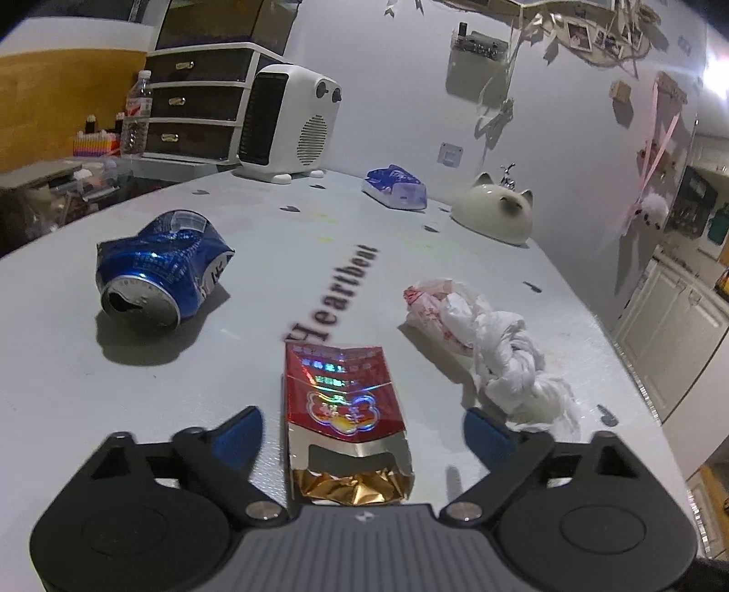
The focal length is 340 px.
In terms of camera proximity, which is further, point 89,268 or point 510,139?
point 510,139

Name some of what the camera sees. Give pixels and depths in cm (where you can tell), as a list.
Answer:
- grey table [55,374]
- water bottle [137,118]
- white heater [292,122]: 51.3 cm
- cat-shaped bowl [497,213]: 58.4 cm
- red packet [340,401]: 14.7 cm
- crumpled white plastic bag [483,336]: 20.5 cm

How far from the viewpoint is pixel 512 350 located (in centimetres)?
20.2

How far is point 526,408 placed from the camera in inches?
7.42

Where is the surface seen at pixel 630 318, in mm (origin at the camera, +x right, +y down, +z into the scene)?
(1971, -101, 1938)

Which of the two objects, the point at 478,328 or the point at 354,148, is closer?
the point at 478,328

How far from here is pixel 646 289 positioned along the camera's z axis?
1790 mm

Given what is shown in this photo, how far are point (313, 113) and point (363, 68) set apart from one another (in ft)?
0.89

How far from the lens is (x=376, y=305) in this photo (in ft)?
0.93

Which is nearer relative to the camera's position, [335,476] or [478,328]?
[335,476]

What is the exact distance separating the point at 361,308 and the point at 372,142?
65.8 cm

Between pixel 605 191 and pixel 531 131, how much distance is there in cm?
25.2

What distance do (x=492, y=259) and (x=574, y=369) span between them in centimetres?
25.6

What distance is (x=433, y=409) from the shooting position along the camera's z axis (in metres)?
0.20

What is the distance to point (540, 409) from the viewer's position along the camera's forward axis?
18.5 centimetres

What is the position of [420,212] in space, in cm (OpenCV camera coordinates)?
(11.0, -23.2, 62.2)

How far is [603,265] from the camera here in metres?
0.76

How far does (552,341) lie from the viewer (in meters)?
0.32
